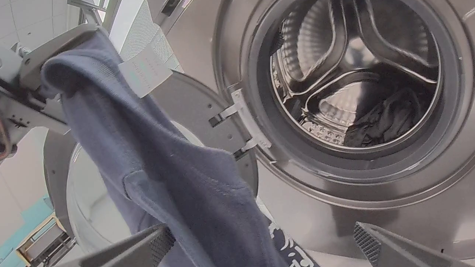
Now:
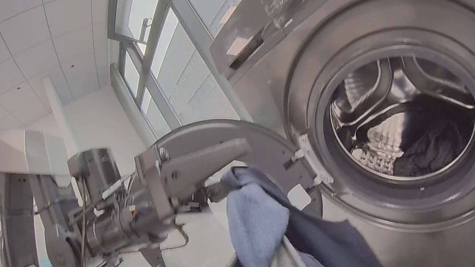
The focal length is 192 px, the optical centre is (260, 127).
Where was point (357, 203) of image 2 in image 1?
[298, 173]
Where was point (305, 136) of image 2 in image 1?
[239, 91]
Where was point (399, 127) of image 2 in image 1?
[355, 101]
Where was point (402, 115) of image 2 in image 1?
[357, 86]
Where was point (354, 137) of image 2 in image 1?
[305, 109]
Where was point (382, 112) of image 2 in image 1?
[335, 80]
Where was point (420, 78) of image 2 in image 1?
[378, 44]
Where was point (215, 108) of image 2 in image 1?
hidden
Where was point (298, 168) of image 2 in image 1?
[227, 126]
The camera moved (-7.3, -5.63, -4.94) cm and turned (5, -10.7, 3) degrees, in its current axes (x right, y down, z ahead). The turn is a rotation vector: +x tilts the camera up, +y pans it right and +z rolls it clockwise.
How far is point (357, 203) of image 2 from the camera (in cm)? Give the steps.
Match in image 1: (298, 173)
Lens distortion: too large to triangulate
Depth ≈ 40.3 cm
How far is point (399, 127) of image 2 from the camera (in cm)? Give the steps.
Match in image 1: (355, 101)
Lens distortion: too large to triangulate
Depth ≈ 52.7 cm
